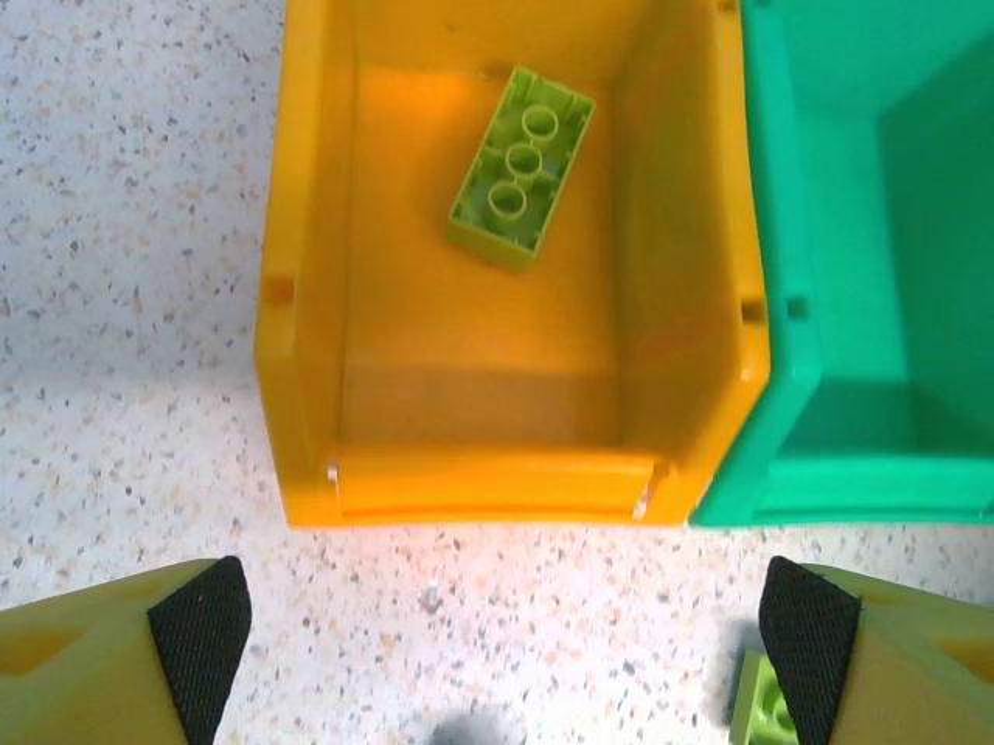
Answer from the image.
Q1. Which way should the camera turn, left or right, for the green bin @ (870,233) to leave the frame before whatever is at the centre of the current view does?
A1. Left

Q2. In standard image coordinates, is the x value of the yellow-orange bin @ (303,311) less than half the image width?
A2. Yes

